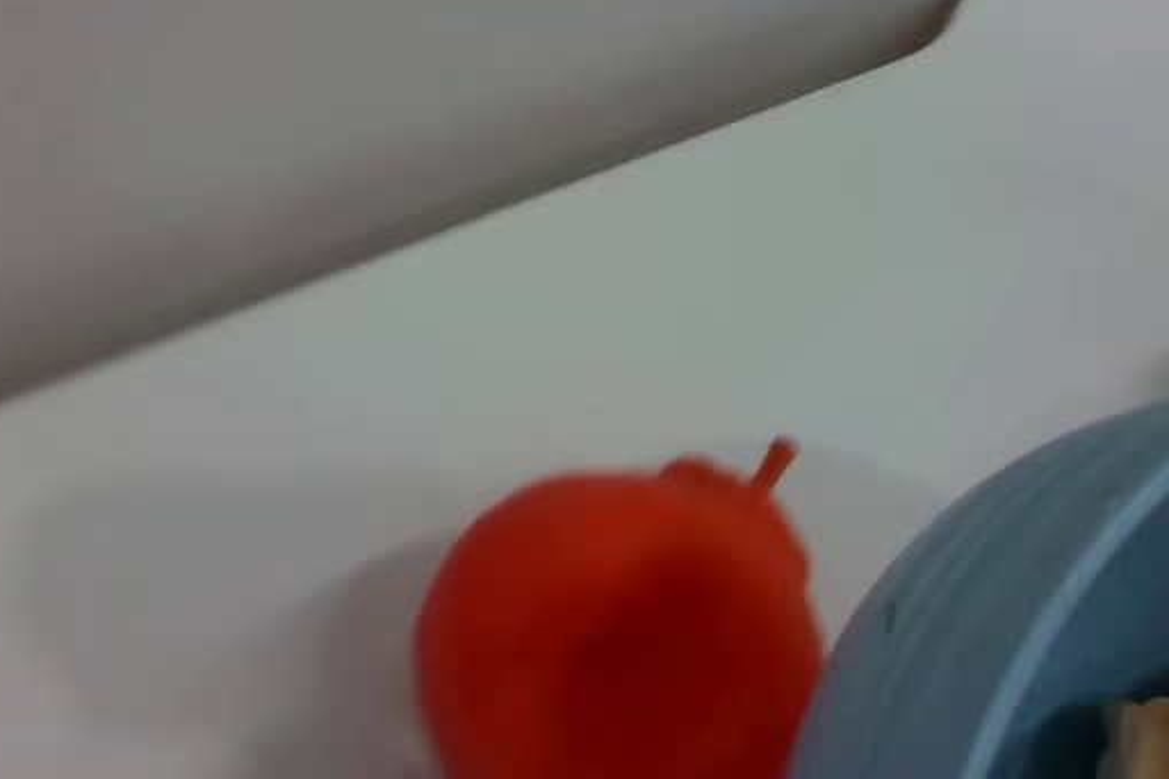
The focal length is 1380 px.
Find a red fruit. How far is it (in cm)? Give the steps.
Position in the image: (618, 634)
Opposite edges: (415, 661), (812, 604)
Size in pixels = sqrt((812 - 415)**2 + (661 - 604)**2) = 401 px
Physical size ~ 8.0 cm
Distance = focal length * physical size / size in pixels = 1380 * 8.0 / 401 = 27.5 cm
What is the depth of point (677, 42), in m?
0.41
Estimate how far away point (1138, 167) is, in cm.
41.2
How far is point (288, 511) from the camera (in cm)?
32.5
